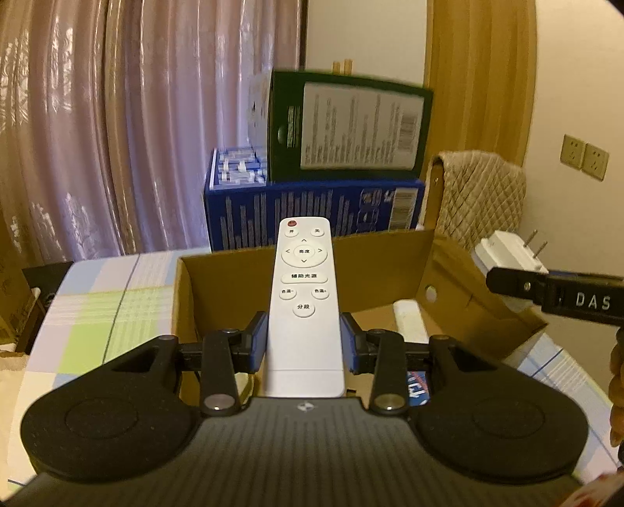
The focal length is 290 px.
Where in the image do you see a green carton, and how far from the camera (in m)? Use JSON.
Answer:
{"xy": [351, 129], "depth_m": 0.304}

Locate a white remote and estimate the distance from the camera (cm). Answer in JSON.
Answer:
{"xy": [304, 308], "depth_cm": 15.3}

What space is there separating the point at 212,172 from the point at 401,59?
53.9cm

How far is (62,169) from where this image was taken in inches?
38.19

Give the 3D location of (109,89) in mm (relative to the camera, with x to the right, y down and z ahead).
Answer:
(-797, -641, 854)

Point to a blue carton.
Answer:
(312, 211)

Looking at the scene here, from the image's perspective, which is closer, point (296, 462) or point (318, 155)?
point (296, 462)

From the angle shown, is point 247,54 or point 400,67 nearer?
point 400,67

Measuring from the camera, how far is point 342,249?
0.34 m

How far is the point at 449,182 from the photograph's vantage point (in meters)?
0.58

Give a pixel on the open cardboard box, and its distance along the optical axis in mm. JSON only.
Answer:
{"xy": [390, 257], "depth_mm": 376}

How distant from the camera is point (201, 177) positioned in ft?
4.12

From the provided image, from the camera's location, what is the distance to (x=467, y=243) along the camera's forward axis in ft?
2.26

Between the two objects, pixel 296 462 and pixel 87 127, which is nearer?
pixel 296 462

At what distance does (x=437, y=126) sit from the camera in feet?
1.88

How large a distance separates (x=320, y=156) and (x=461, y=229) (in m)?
0.51

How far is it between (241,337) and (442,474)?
0.09 meters

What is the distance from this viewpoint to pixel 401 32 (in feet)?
1.74

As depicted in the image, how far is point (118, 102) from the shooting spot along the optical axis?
90.0 centimetres

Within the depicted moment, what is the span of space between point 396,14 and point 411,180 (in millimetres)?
523

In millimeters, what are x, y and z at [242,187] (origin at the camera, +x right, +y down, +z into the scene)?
(-68, -65, 307)
